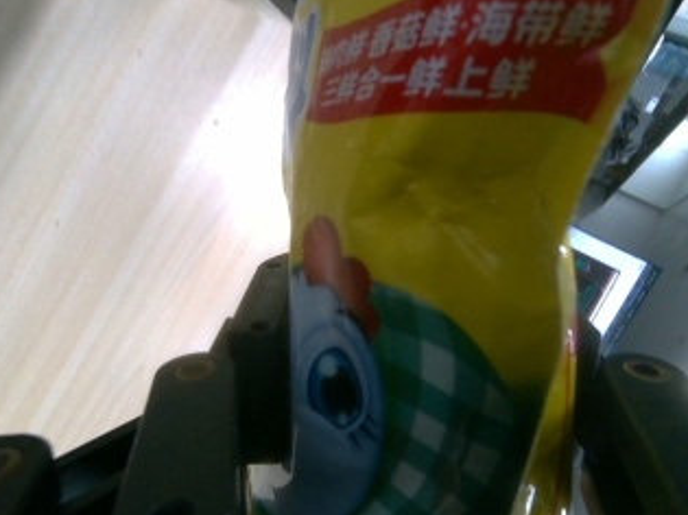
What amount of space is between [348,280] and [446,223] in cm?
1.5

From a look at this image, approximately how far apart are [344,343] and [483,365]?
0.062 feet

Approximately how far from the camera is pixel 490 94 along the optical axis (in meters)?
0.058

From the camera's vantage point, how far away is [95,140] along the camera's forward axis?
20.2 centimetres

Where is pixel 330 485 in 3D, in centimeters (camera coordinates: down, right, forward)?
(3.4, -0.2, 7.0)

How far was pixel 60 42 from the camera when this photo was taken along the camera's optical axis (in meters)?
0.170

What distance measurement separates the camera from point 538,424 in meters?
0.063

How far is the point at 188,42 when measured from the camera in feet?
0.719

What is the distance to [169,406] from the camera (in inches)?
2.36

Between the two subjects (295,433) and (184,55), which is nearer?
(295,433)

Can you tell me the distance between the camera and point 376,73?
0.063 metres

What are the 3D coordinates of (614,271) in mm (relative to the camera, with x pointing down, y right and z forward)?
(95, 1801, 3132)

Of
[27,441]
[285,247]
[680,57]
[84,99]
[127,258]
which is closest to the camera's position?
[27,441]

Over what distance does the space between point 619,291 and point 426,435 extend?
139.36 inches

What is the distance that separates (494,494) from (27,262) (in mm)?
212

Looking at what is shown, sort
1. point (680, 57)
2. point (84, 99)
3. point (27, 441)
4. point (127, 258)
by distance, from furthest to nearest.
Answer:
point (680, 57) > point (127, 258) > point (84, 99) > point (27, 441)

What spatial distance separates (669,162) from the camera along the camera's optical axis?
357.0 cm

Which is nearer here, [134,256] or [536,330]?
[536,330]

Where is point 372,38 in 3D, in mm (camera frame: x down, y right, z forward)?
(-29, 4, 63)

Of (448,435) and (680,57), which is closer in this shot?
(448,435)

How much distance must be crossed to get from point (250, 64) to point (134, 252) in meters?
0.121

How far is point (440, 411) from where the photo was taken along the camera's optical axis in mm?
63

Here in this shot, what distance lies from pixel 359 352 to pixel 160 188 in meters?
0.215
